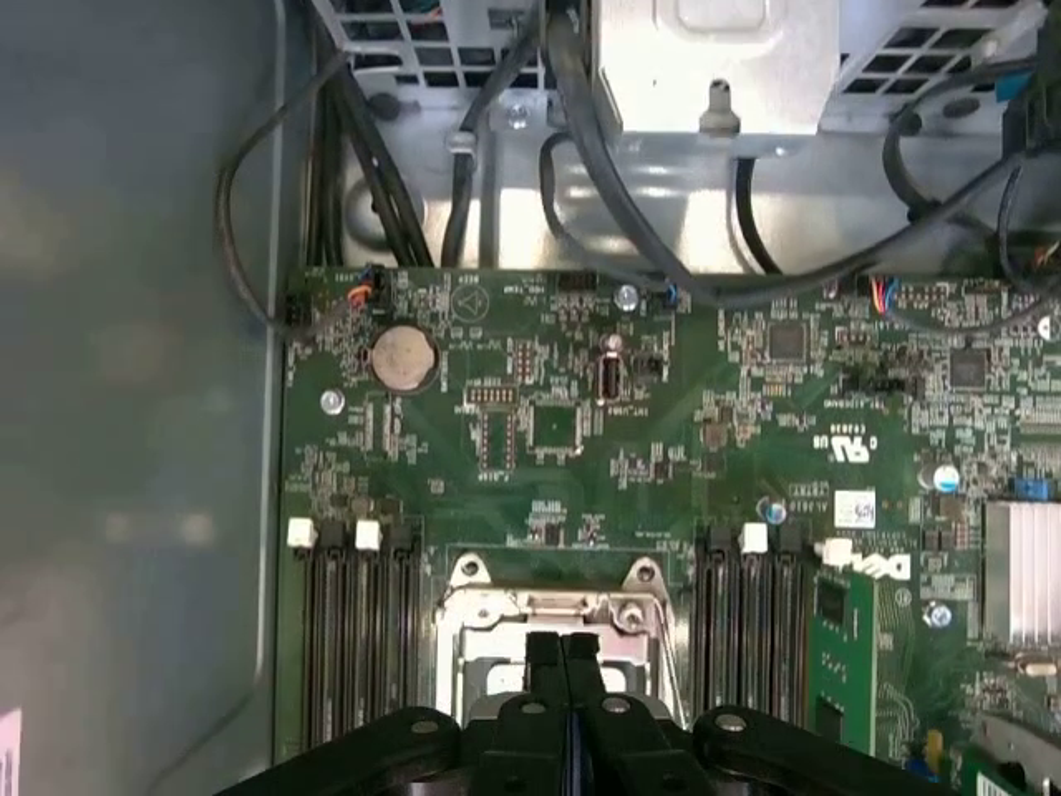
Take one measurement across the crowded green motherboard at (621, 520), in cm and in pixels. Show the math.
Real size ≈ 23.4 cm
Opposite edges: (282, 512), (1036, 531)
Size in pixels = √((1036 − 282)² + (531 − 512)²) = 754 px
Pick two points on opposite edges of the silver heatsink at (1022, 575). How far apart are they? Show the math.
Real size ≈ 4.3 cm
Opposite edges: (1022, 503), (1022, 645)
Size in pixels = 645 − 503 = 142 px
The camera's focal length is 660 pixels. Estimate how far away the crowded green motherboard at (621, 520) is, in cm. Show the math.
Distance = focal length × real size ÷ size in pixels = 660 × 23.4 ÷ 754 = 20.5 cm
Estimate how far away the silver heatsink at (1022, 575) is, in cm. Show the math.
Distance = focal length × real size ÷ size in pixels = 660 × 4.3 ÷ 142 = 20.0 cm
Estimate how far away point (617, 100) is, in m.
0.132
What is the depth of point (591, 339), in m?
0.212
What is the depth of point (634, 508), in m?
0.210
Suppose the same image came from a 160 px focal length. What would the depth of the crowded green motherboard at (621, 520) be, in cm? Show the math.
Distance = focal length × real size ÷ size in pixels = 160 × 23.4 ÷ 754 = 5.0 cm
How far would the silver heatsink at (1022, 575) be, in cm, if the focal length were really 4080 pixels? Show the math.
Distance = focal length × real size ÷ size in pixels = 4080 × 4.3 ÷ 142 = 123.5 cm
